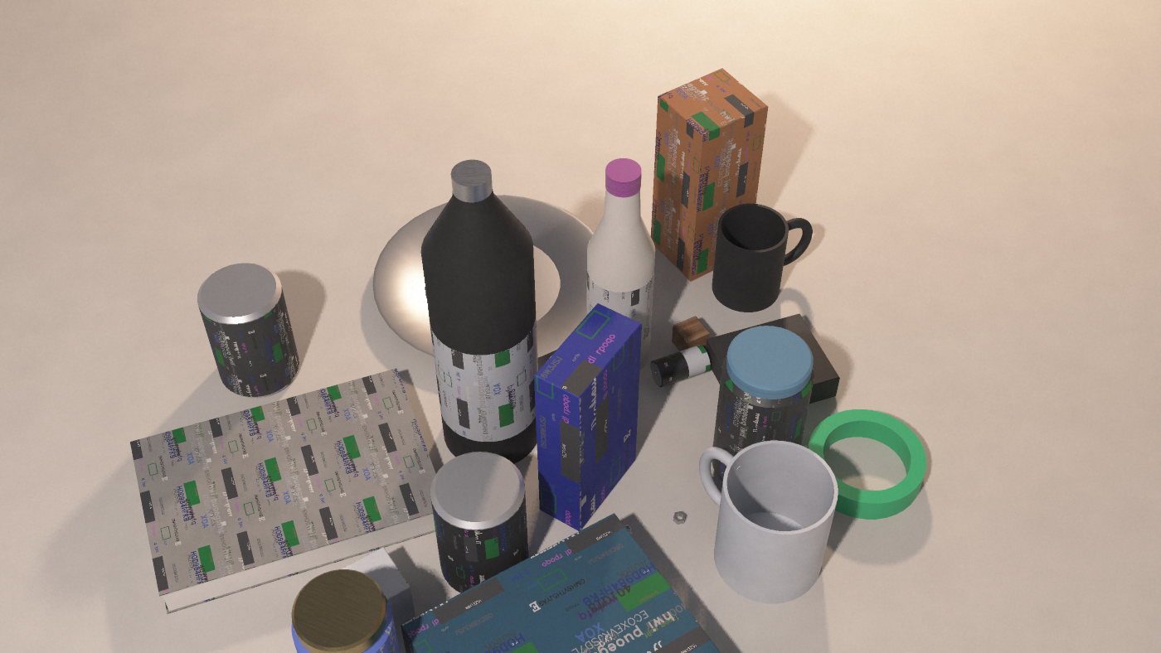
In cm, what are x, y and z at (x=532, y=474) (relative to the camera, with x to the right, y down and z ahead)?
(-4.2, 13.1, 121.5)

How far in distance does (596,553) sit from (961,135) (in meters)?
0.710

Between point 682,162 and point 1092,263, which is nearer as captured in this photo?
point 682,162

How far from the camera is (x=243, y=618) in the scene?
3.673ft

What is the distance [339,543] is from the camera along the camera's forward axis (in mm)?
1140

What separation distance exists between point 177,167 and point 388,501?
534 mm

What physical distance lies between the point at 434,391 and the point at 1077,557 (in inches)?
22.98

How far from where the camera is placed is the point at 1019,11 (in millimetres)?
1677

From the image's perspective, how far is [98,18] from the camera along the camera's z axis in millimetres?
1670

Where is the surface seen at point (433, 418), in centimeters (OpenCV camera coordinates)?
(-13.5, 8.5, 125.7)

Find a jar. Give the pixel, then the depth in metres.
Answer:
(763, 390), 1.092 metres

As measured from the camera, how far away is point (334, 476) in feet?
3.866

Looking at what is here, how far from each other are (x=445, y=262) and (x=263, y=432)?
28.1 centimetres

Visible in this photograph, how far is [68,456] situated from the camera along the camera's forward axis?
1230 millimetres

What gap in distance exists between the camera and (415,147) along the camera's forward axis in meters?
1.509

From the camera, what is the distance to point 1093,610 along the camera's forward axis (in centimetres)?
112.3

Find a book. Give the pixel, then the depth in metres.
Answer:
[283,489], 1.170 metres

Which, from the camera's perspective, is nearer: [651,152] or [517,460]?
[517,460]

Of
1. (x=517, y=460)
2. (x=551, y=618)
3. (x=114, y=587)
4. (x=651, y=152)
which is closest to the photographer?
(x=551, y=618)
